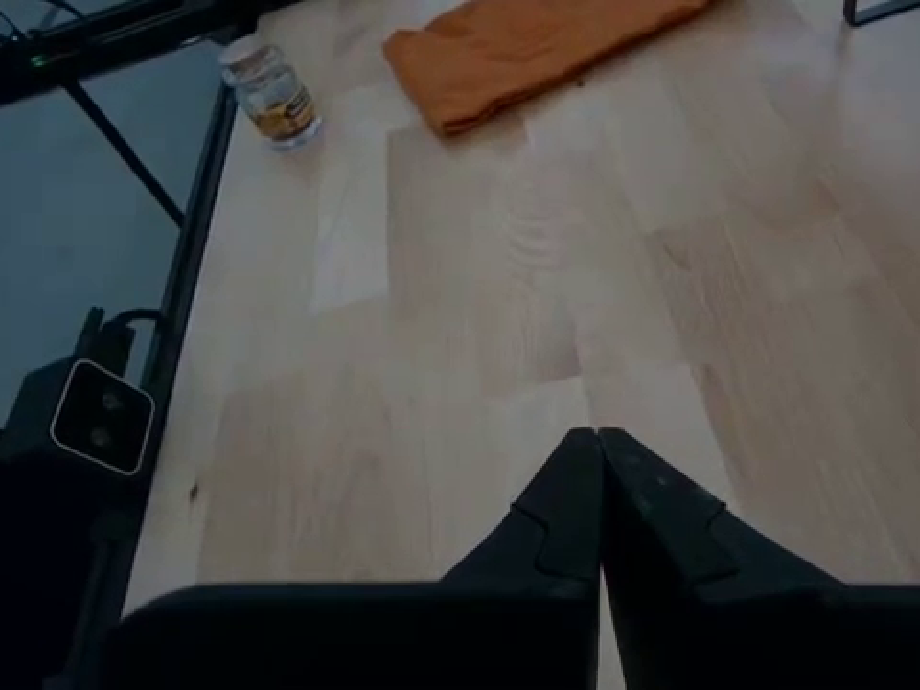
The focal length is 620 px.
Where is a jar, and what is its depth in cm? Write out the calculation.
Pixel: (271, 92)
Edges: (244, 108), (295, 75)
Size in pixels = sqrt((295 - 244)^2 + (108 - 75)^2) = 61 px
True size ≈ 3.9 cm
Depth = focal length * true size / size in pixels = 620 * 3.9 / 61 = 39.6 cm
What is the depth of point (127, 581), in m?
0.259
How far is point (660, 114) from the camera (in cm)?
34.4
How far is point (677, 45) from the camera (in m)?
0.376
